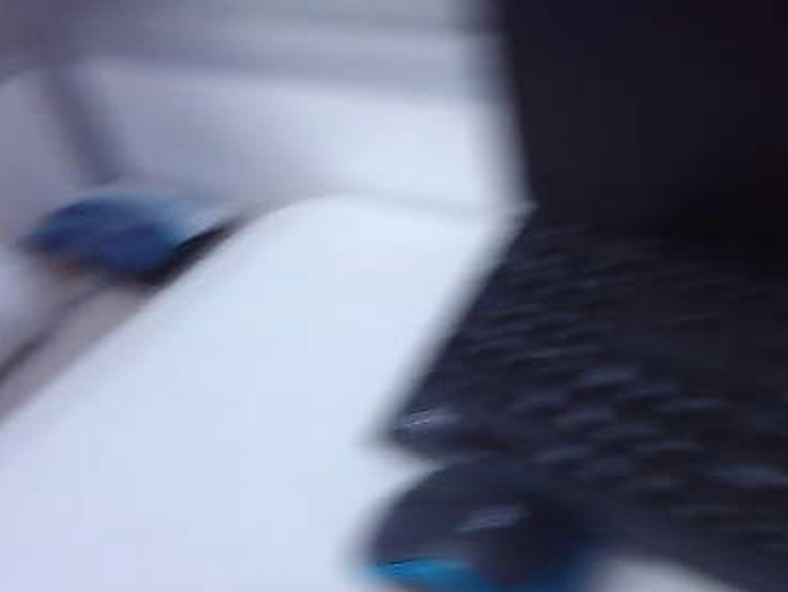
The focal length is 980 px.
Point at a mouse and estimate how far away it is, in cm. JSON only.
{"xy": [479, 539], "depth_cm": 36.5}
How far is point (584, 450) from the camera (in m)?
0.397
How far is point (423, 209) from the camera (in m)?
0.610
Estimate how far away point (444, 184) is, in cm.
58.6
